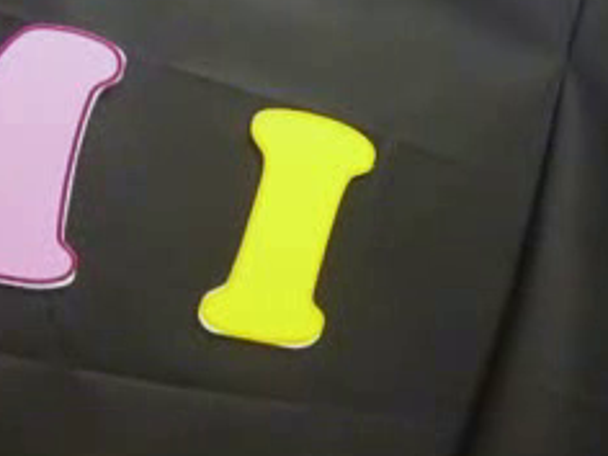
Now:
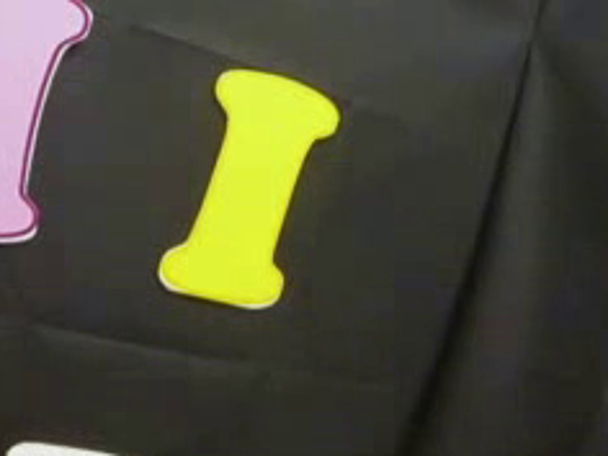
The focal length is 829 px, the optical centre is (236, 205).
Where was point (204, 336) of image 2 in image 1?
[247, 376]
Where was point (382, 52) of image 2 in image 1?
[416, 85]
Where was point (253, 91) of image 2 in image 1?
[289, 129]
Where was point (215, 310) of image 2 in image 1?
[256, 350]
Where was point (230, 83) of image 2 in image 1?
[265, 122]
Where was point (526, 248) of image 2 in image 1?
[566, 277]
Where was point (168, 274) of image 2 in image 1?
[209, 316]
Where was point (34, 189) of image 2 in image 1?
[71, 234]
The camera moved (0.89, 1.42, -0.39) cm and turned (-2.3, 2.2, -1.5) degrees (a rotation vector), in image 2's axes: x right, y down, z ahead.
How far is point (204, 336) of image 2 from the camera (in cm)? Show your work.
In image 1: (247, 376)
Lens distortion: too large to triangulate
Depth ≈ 104.8 cm
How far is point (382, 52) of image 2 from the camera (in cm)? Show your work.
In image 1: (416, 85)
Lens distortion: too large to triangulate
Depth ≈ 112.6 cm
